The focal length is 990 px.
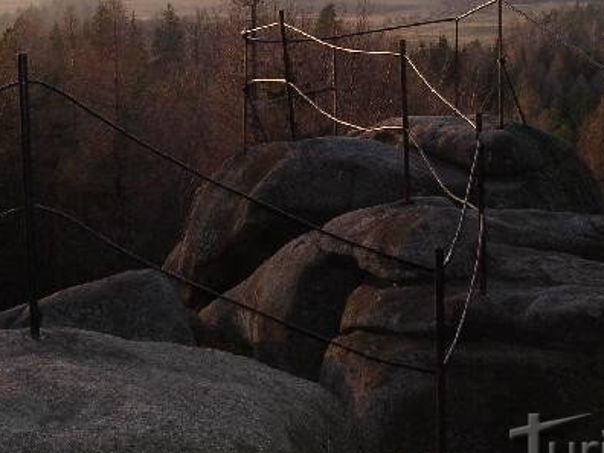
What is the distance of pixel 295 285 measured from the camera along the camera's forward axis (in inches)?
464

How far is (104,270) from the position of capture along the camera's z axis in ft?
97.6

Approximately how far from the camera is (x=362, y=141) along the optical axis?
15.2 metres

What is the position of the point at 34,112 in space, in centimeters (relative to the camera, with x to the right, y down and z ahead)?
(-812, -348, 3016)

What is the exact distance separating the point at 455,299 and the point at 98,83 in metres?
32.5

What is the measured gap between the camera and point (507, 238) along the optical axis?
1130cm

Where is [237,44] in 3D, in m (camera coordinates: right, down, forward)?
(-2.45, -6.84, 37.03)

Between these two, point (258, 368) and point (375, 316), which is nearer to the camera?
point (258, 368)

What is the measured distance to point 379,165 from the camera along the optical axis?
14129 mm

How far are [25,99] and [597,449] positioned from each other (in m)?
5.61

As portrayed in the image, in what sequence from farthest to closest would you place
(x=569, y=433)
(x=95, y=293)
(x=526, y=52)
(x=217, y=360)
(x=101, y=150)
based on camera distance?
(x=526, y=52)
(x=101, y=150)
(x=95, y=293)
(x=569, y=433)
(x=217, y=360)

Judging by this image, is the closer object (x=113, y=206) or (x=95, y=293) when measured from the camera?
(x=95, y=293)

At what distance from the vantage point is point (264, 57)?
119 ft

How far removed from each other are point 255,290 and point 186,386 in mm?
6894

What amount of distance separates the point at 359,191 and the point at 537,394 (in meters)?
5.70

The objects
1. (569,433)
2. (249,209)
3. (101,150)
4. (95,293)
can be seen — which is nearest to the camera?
(569,433)

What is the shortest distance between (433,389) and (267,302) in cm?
366

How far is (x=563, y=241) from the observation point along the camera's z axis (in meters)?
11.4

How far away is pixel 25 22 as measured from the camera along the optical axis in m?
47.3

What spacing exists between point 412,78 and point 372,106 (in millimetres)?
10690

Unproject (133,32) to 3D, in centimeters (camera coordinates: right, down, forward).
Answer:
(-975, -1119, 5690)

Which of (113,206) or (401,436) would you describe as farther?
(113,206)

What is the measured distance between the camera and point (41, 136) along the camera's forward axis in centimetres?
2968
